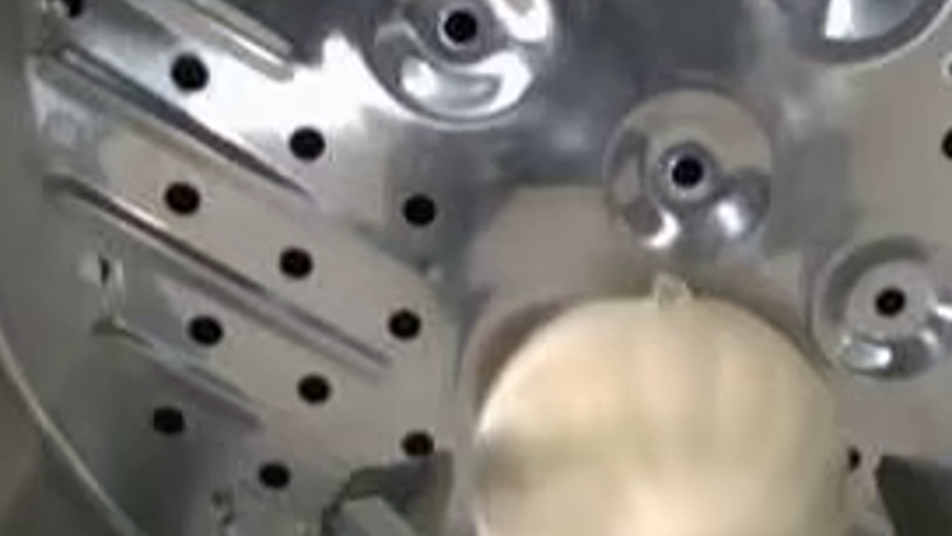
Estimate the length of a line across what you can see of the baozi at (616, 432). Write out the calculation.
Real span ≈ 7.8 cm
Opposite edges: (474, 432), (845, 432)
Apparent span = 845 − 474 = 371 px
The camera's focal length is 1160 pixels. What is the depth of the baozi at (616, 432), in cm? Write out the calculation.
Depth = focal length × real span / apparent span = 1160 × 7.8 / 371 = 24.4 cm
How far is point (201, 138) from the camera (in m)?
0.219
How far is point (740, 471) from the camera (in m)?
0.234
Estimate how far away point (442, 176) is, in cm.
22.4
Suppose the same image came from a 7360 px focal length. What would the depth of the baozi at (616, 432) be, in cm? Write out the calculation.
Depth = focal length × real span / apparent span = 7360 × 7.8 / 371 = 154.7 cm
